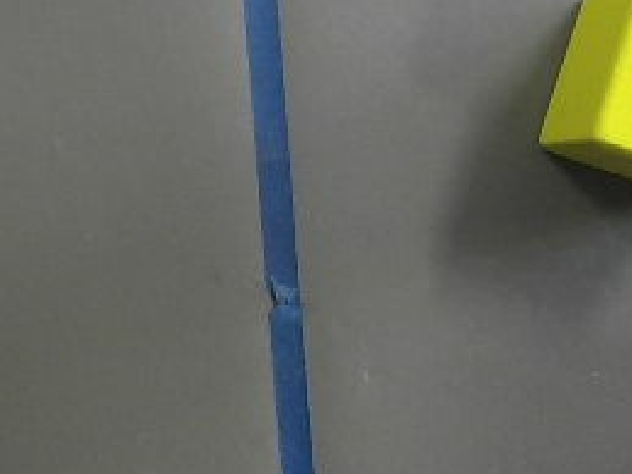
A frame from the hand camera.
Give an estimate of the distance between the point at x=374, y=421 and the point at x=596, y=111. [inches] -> 4.5
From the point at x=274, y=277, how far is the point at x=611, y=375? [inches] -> 4.2
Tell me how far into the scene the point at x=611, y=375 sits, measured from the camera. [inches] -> 13.7
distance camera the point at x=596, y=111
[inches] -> 11.5
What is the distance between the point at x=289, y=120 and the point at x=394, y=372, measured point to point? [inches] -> 3.2
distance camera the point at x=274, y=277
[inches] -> 13.2
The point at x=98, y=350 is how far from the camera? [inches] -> 13.1
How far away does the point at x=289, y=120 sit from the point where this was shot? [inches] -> 13.1
